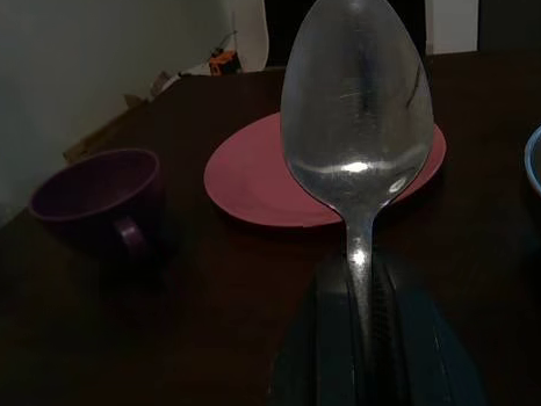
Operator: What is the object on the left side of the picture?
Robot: It is a purple cup with a handle.
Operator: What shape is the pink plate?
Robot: The pink plate is round.
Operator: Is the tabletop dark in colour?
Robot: Yes, the tabletop is a very dark brown.
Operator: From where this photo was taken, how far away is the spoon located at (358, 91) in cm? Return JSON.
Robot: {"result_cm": 13.1}
